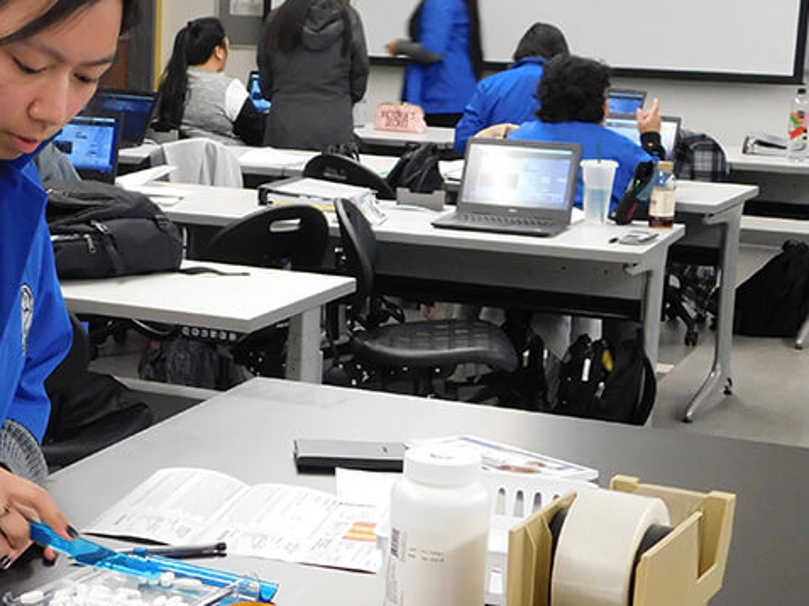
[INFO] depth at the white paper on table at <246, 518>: 228 cm
